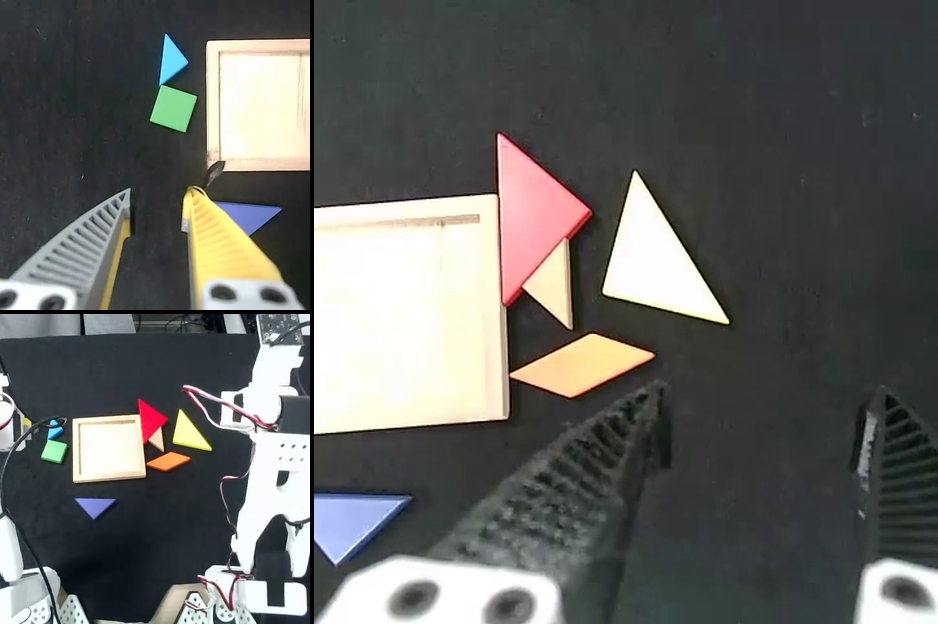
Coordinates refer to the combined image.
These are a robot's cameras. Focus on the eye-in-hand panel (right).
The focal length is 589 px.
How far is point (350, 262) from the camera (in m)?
0.31
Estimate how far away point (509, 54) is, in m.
0.32
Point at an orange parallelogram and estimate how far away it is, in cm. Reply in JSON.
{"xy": [583, 364], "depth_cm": 30.5}
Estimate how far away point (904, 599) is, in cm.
7.5
